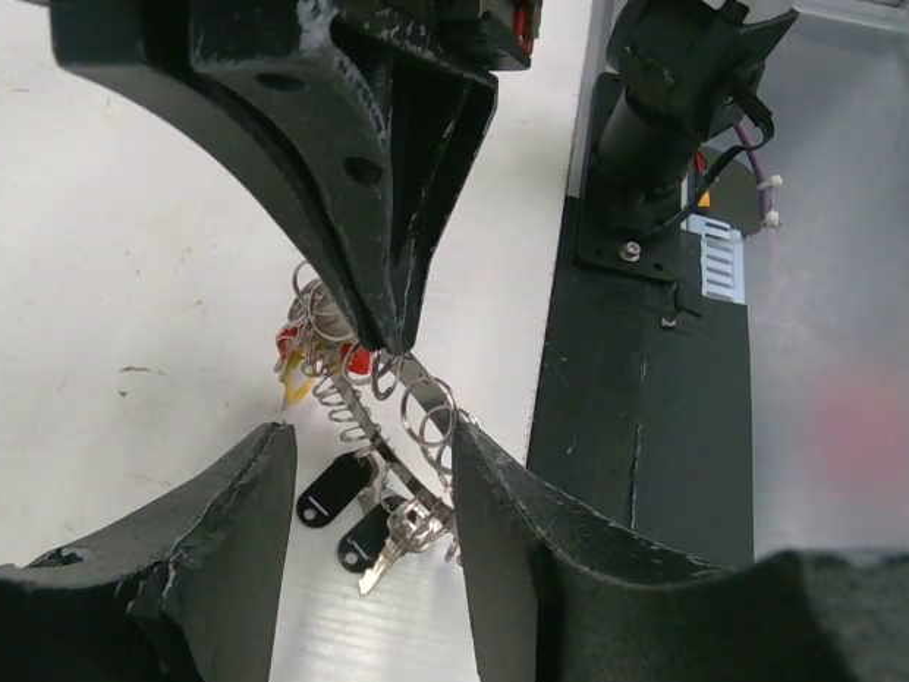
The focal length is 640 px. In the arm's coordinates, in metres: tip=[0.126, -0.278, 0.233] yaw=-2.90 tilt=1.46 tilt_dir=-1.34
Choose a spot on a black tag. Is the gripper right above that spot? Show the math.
Black tag: pixel (340, 483)
Going straight down, the gripper lands at: (347, 618)
Error right in the image ≈ -0.005 m
Error up in the image ≈ 0.067 m
Image right, in the arm's axes = (cos(yaw), sin(yaw)) = (cos(-2.90), sin(-2.90)) = (-0.971, -0.239)
Image up, in the arm's axes = (-sin(yaw), cos(yaw)) = (0.239, -0.971)
Move = error right × image right + error up × image up = -0.005 × (-0.971, -0.239) + 0.067 × (0.239, -0.971) = (0.021, -0.064) m
Goal = tip + move = (0.126, -0.278) + (0.021, -0.064) = (0.147, -0.342) m
Distance to move = √(0.021² + (-0.064)²) = 0.067 m
Lined up (within 0.02 m)? 0.067 ≥ 0.02, so no
